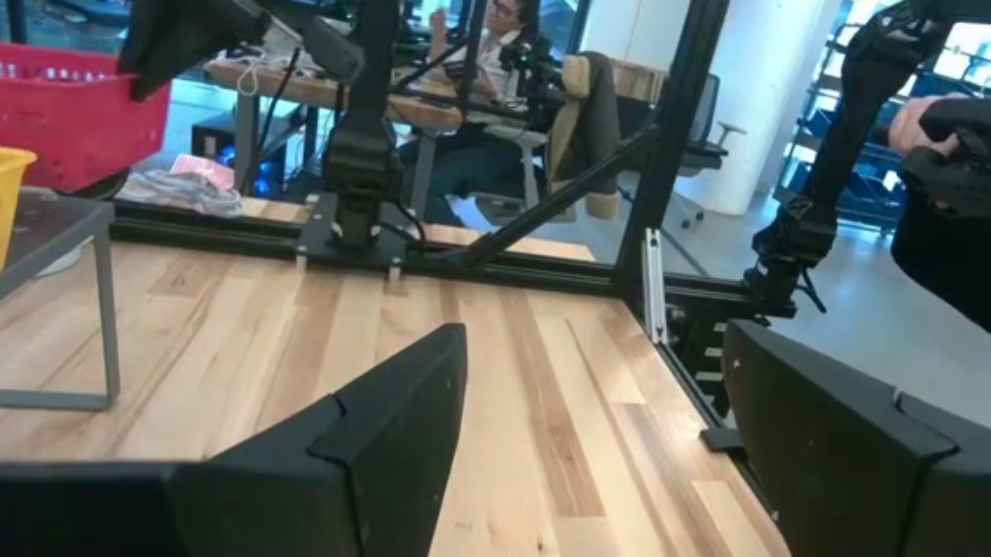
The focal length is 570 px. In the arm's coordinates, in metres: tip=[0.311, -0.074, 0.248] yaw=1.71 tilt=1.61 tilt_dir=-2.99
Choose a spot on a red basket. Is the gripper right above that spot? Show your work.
Red basket: at (65, 112)
Spot straight below the gripper: below the picture
Error right in the picture ~ -0.265 m
Error up in the picture ~ 0.198 m
Picture right, in the arm's axes = (cos(yaw), sin(yaw)) = (cos(1.71), sin(1.71)) = (-0.139, 0.990)
Picture up, in the arm's axes = (-sin(yaw), cos(yaw)) = (-0.990, -0.139)
Move = error right * picture right + error up * picture up = -0.265 * (-0.139, 0.990) + 0.198 * (-0.990, -0.139) = (-0.159, -0.290) m
Goal = tip + move = (0.311, -0.074) + (-0.159, -0.290) = (0.152, -0.364) m
Length of the move = sqrt((-0.159)**2 + (-0.290)**2) = 0.331 m
Lined up (within 0.02 m)? 0.331 >= 0.02, so no
